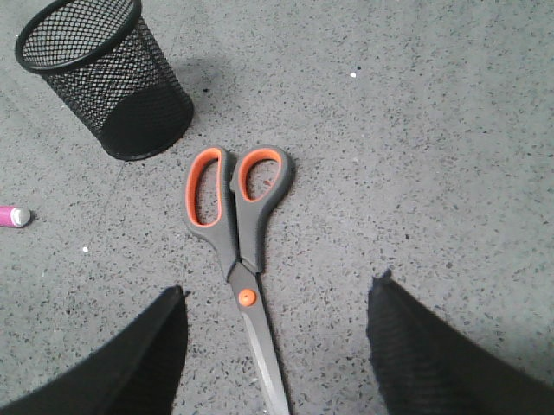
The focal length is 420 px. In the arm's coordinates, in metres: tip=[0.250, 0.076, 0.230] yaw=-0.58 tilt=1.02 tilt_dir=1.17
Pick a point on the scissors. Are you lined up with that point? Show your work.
Scissors: pixel (235, 233)
Where the gripper would land if lowered straight down: (349, 397)
Offset right in the picture ≈ -0.058 m
Offset up in the picture ≈ 0.097 m
Picture right, in the arm's axes = (cos(yaw), sin(yaw)) = (cos(-0.58), sin(-0.58)) = (0.836, -0.548)
Picture up, in the arm's axes = (-sin(yaw), cos(yaw)) = (0.548, 0.836)
Move = offset right × picture right + offset up × picture up = -0.058 × (0.836, -0.548) + 0.097 × (0.548, 0.836) = (0.005, 0.113) m
Goal = tip + move = (0.250, 0.076) + (0.005, 0.113) = (0.255, 0.189) m
Distance to move = √(0.005² + 0.113²) = 0.113 m
Lined up (within 0.02 m)? 0.113 ≥ 0.02, so no
